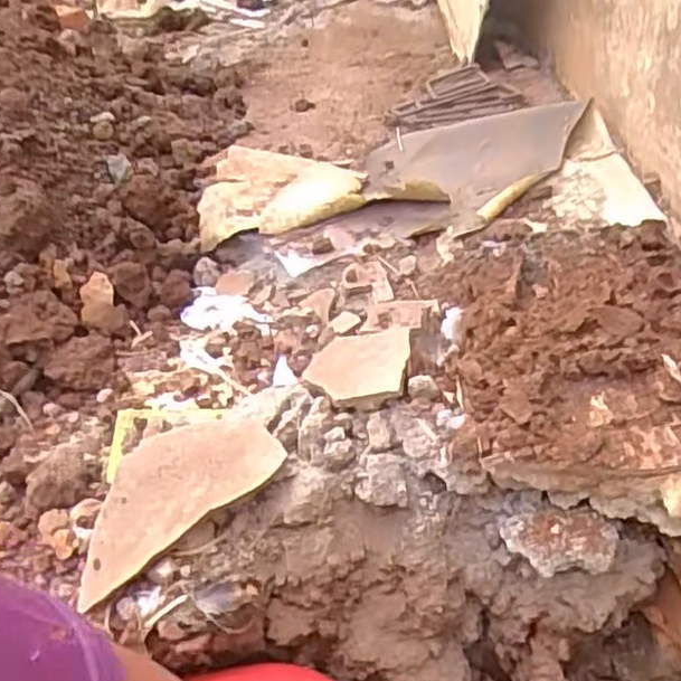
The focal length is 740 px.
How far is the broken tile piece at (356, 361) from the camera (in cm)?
47.7
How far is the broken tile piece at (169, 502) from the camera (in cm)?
41.6
